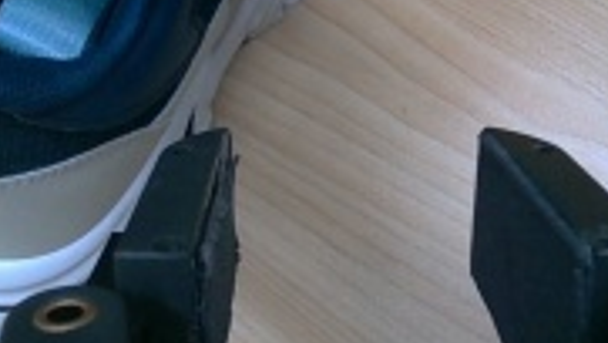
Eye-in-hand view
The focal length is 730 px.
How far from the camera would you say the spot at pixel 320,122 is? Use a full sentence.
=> The distance between the lens and the spot at pixel 320,122 is 22.7 cm.
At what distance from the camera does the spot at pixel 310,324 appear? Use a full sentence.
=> From the lens, the spot at pixel 310,324 is about 20.8 cm away.
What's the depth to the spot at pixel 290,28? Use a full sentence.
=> From the viewpoint of this photo, the spot at pixel 290,28 is 23.7 cm away.
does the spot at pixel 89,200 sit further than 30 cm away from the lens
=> nope
